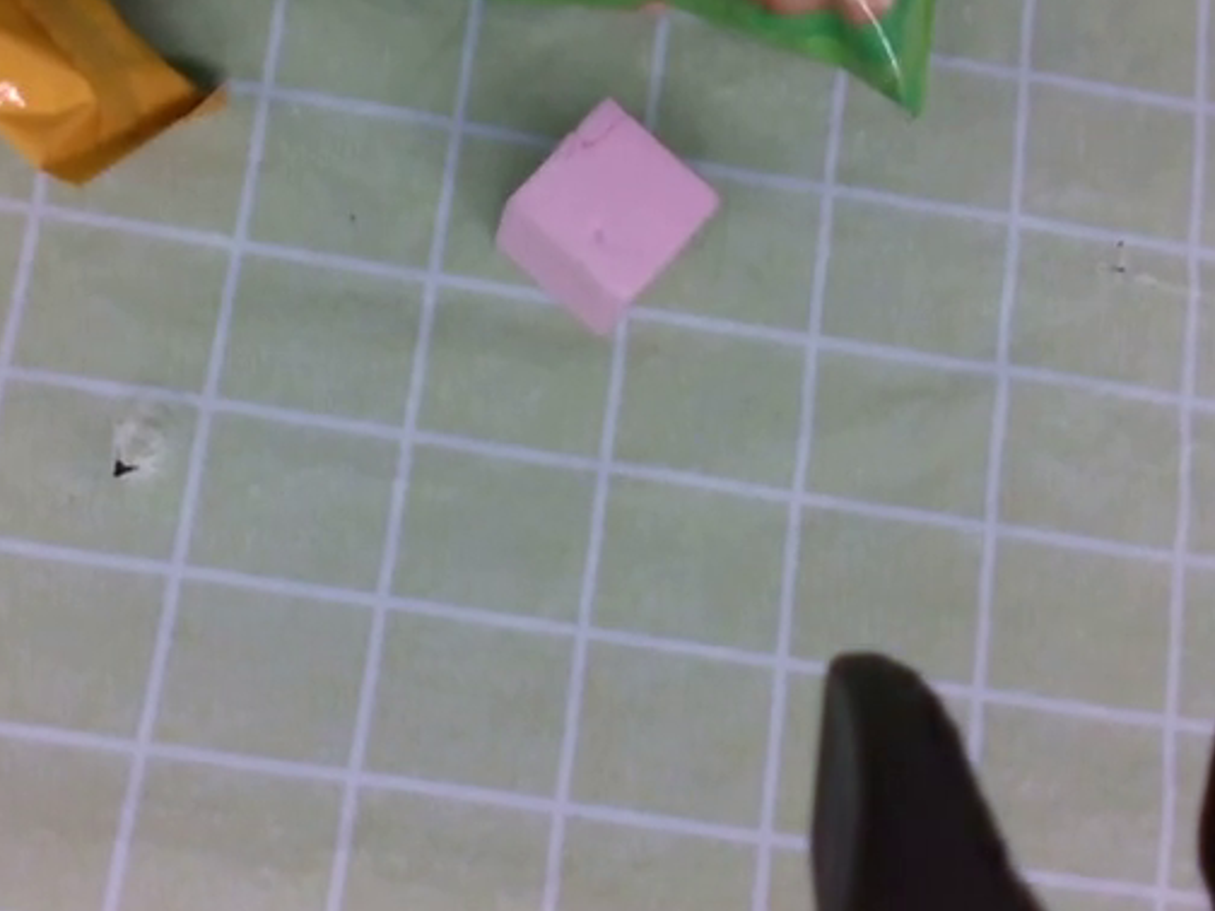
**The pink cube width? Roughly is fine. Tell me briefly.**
I'd estimate 0.05 meters.

